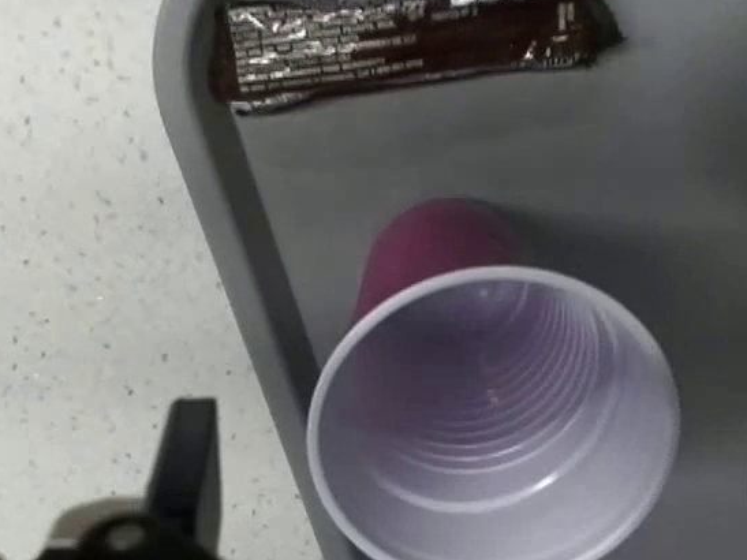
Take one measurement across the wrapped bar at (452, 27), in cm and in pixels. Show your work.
True size ≈ 12.4 cm
Opposite edges: (210, 64), (606, 5)
Apparent size = √((606 - 210)² + (64 - 5)²) = 400 px
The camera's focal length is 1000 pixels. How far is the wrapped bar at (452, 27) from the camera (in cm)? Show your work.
Distance from the camera = focal length × true size / apparent size = 1000 × 12.4 / 400 = 31.0 cm
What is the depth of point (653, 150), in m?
0.337
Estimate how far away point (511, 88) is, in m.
0.331
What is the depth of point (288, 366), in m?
0.368
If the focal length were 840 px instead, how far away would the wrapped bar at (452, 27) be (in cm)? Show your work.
Distance from the camera = focal length × true size / apparent size = 840 × 12.4 / 400 = 26.0 cm
